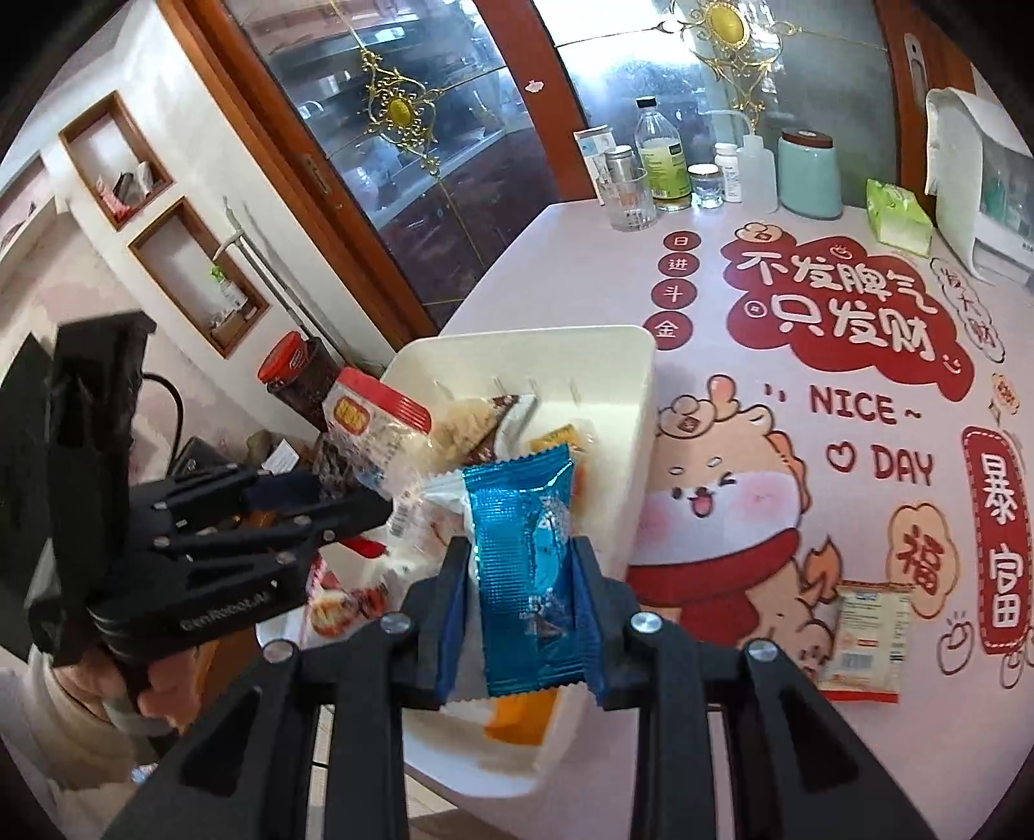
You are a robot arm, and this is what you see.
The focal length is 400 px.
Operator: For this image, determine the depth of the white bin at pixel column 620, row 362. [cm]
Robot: The camera is separated from the white bin at pixel column 620, row 362 by 30.1 cm.
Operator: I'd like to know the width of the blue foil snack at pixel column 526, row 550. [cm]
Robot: To fit around the blue foil snack at pixel column 526, row 550, the fingers should spread 2.8 cm.
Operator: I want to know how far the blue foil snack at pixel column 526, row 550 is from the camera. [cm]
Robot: Looking through the camera, the blue foil snack at pixel column 526, row 550 is about 10.9 cm away.
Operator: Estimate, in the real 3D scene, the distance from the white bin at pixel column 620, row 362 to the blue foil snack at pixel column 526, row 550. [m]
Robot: The direct distance between the white bin at pixel column 620, row 362 and the blue foil snack at pixel column 526, row 550 works out to 0.227 m.
